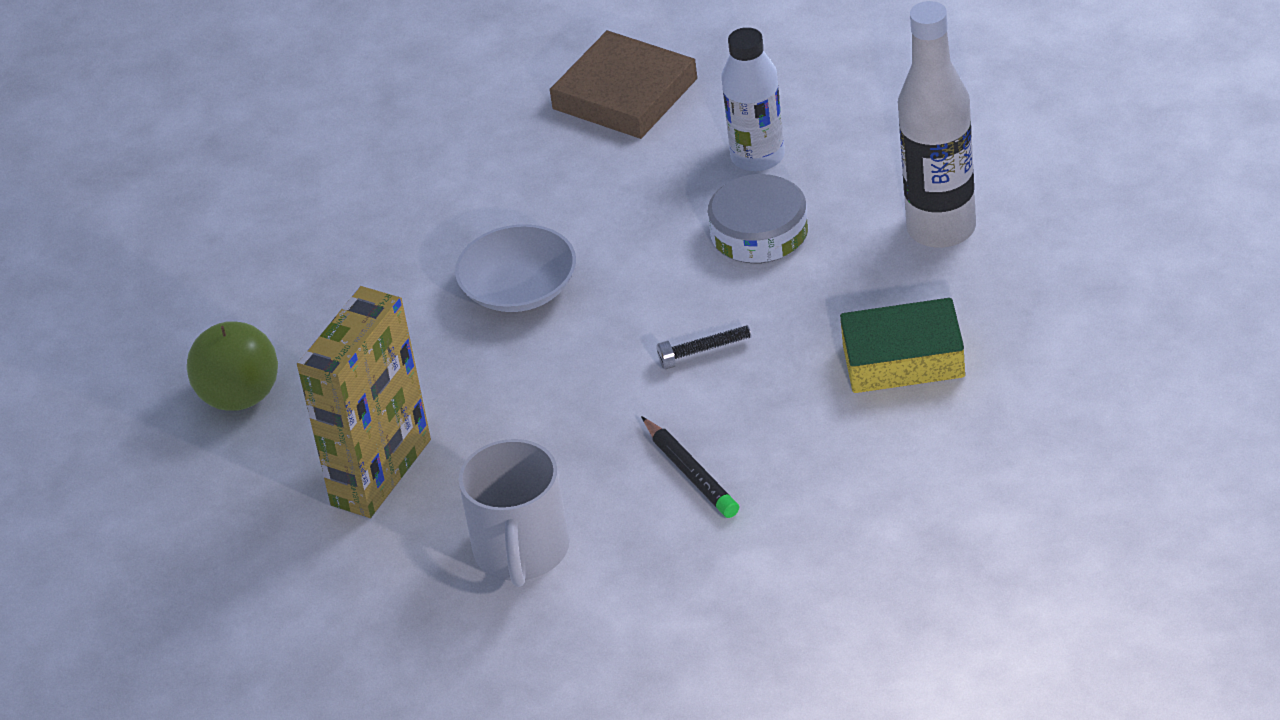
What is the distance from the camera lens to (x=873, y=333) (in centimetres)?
285.0

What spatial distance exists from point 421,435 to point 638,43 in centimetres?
51.4

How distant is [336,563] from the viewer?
2776 mm

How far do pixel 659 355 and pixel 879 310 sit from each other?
0.615 feet

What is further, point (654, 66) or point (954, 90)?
point (654, 66)

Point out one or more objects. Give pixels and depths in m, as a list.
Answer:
- bowl (516,267): 3.005 m
- marker (692,469): 2.791 m

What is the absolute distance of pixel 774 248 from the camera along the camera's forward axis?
2.967 meters

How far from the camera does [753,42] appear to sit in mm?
2993

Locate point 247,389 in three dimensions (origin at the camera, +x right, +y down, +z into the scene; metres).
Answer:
(-0.325, 0.024, 2.878)

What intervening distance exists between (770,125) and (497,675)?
0.622m

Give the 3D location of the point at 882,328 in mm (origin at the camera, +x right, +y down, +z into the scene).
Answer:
(199, -26, 2853)

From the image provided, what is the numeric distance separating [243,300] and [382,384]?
0.296 meters

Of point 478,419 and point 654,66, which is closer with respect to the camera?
point 478,419

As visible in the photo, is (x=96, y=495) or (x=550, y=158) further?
(x=550, y=158)

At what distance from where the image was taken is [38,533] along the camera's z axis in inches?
111.68

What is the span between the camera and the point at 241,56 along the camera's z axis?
3.269 metres

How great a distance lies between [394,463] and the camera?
282.0 centimetres

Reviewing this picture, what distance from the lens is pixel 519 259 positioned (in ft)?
9.875
